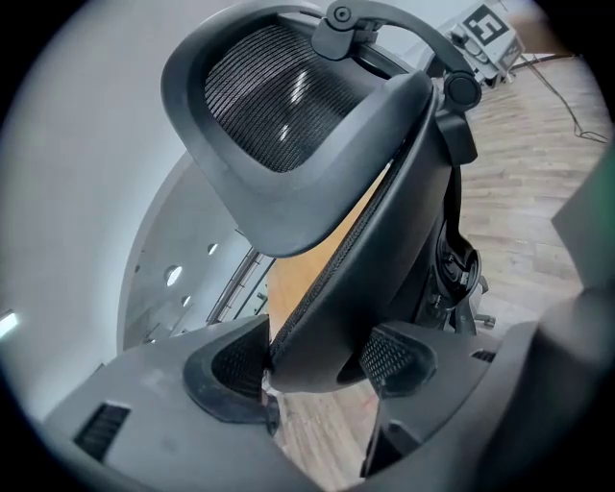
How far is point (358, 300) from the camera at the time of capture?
0.386 ft

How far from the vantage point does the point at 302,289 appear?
0.716 metres

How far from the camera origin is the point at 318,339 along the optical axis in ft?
0.387

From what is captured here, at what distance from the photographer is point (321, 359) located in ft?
0.398

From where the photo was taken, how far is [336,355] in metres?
0.123

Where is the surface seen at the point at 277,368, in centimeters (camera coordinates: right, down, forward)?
(-3.2, 12.3, 11.7)

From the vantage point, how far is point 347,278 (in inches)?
4.48

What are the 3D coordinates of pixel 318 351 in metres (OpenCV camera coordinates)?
(0.009, 0.101, 0.120)

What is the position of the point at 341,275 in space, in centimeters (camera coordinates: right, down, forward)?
(2.6, 2.4, 11.4)

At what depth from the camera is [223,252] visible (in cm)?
611.2

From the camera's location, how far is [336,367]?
0.125m

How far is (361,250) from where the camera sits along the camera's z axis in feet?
0.371
